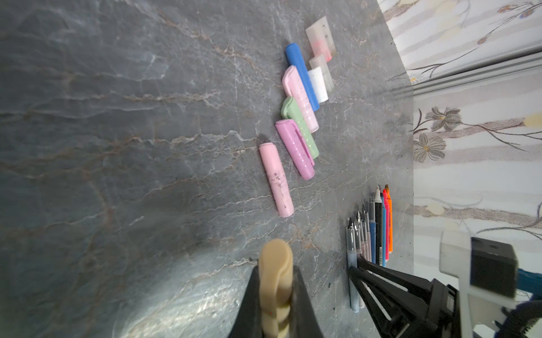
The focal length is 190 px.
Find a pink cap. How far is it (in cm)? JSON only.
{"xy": [268, 149], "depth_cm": 13.7}
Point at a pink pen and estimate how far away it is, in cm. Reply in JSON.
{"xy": [292, 83], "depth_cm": 16.0}
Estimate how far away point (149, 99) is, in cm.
9.1
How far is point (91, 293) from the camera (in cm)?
7.5
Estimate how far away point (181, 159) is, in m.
0.10
